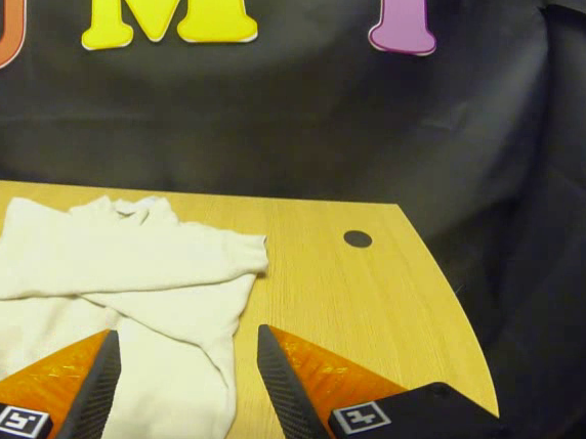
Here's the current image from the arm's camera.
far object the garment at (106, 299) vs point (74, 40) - Point (74, 40)
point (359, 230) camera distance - 64.2 cm
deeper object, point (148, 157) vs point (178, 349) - Point (148, 157)
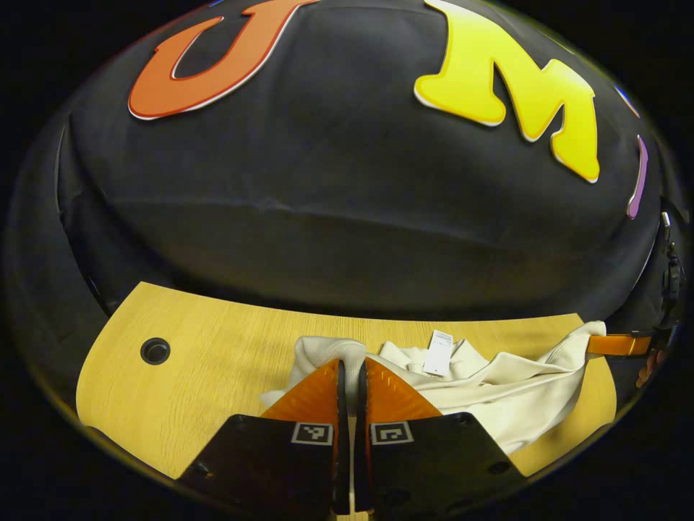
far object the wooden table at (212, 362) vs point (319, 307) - Point (319, 307)
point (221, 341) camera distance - 25.6 cm
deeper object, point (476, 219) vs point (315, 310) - Point (315, 310)
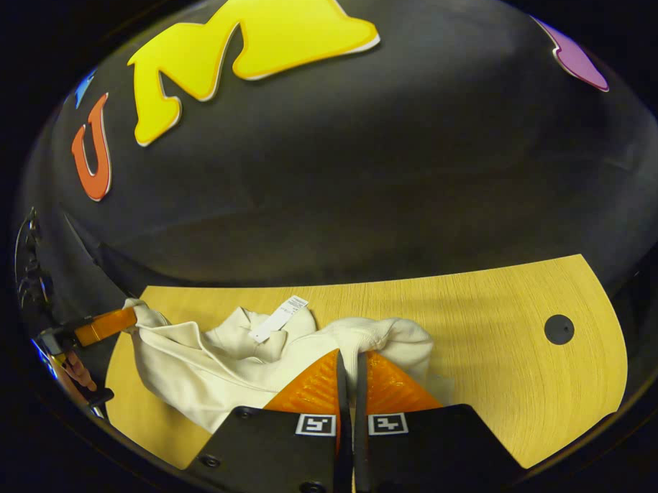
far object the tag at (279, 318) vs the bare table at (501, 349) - The tag
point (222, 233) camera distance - 35.4 cm
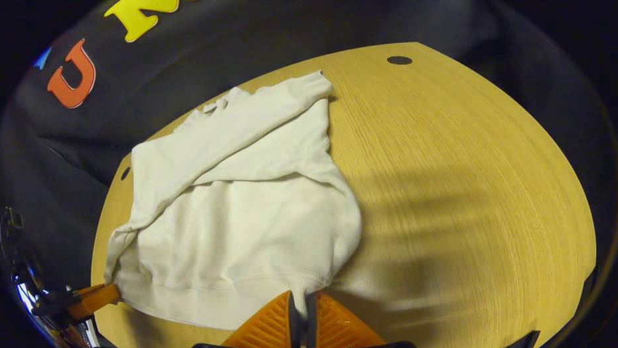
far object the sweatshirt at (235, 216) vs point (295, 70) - Point (295, 70)
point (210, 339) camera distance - 14.1 cm
